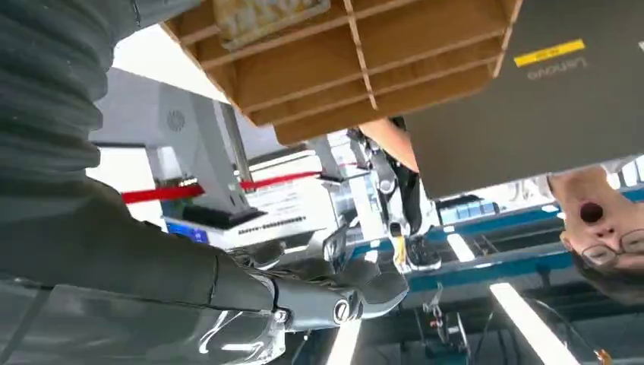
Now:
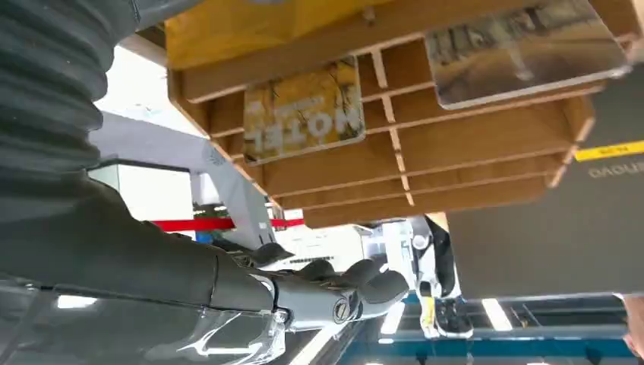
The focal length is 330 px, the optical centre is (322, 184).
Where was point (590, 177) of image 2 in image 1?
[528, 79]
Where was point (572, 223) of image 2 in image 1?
[514, 120]
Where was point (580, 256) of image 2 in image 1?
[522, 147]
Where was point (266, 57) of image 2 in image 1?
out of view
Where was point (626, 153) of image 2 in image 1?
[557, 55]
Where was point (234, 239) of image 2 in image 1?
[204, 204]
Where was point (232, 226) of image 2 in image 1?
[201, 192]
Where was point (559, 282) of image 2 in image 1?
[506, 171]
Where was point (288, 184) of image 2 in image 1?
[258, 94]
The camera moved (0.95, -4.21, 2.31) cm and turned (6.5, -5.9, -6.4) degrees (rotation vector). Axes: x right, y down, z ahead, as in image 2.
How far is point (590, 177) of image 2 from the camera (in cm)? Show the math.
In image 1: (528, 79)
Lens distortion: small
With the camera's turn undone = (528, 79) rotated by (-6.5, 5.9, 6.4) degrees = (581, 139)
Disparity in y = 139 − 177 = -38 px
Pixels from centre = 139 − 184 = -45 px
Depth = (focal length × move down − pixels from centre × move ahead) ÷ disparity = (330 × (-4.21) − (-45) × 2.31) ÷ (-38) = (-1389.3 − (-103.95)) ÷ (-38) = -1285.35 ÷ (-38) = 33.8 cm
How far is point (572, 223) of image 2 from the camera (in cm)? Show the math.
In image 1: (514, 120)
Lens distortion: small
With the camera's turn undone = (514, 120) rotated by (-6.5, 5.9, 6.4) degrees = (564, 180)
Disparity in y = 180 − 223 = -43 px
Pixels from centre = 180 − 184 = -4 px
Depth = (focal length × move down − pixels from centre × move ahead) ÷ disparity = (330 × (-4.21) − (-4) × 2.31) ÷ (-43) = (-1389.3 − (-9.24)) ÷ (-43) = -1380.06 ÷ (-43) = 32.1 cm
